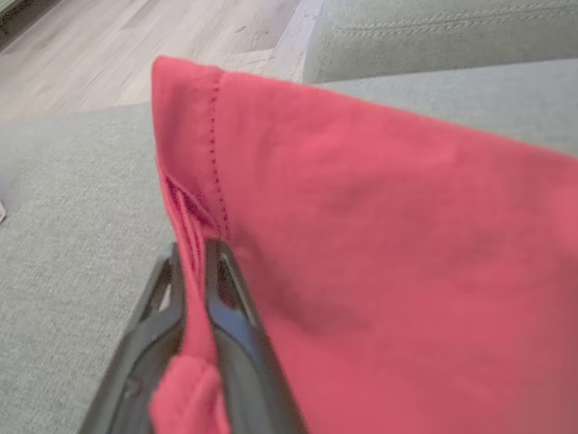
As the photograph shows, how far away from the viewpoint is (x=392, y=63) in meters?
0.420

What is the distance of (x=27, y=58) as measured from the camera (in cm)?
165.4

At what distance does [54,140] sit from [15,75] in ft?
5.199

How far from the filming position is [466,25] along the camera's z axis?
0.394 meters

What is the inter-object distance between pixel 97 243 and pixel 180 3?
5.266 ft

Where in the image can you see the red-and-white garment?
(419, 264)

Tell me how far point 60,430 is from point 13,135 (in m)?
0.331

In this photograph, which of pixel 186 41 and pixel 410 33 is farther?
pixel 186 41

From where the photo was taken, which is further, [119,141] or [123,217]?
[119,141]

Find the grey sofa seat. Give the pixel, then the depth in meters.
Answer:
(22,309), 0.201 meters

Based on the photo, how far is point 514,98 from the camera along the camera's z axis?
0.249 meters

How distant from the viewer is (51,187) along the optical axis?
28.0 cm

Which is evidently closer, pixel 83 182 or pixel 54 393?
pixel 54 393

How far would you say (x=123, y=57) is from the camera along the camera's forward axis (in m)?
1.377

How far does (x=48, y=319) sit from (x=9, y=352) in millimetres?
24

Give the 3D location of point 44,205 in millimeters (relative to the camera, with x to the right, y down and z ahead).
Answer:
(-161, -7, 263)

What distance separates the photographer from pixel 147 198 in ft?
0.798

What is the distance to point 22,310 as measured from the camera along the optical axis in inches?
7.92

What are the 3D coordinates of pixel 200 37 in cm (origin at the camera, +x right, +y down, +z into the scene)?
(-27.0, -55.3, 131.5)
